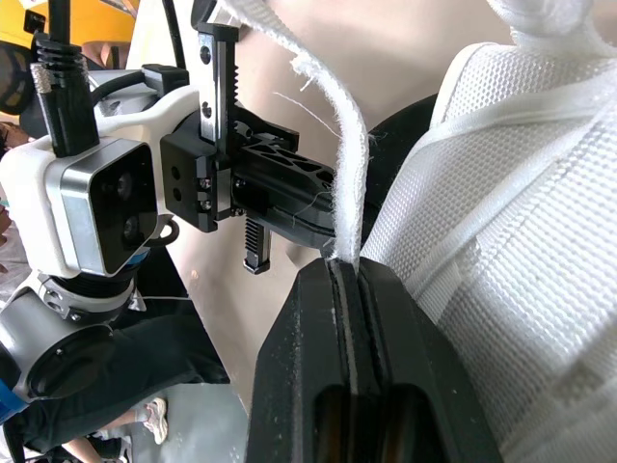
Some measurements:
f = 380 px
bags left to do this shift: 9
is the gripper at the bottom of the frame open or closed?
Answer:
closed
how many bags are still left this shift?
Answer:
9 bags
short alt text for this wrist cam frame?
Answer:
Robot arms working with white mesh fabric
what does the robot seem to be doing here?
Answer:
pulling a white cord on a mesh bag
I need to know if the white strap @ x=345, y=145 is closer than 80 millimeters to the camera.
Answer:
no
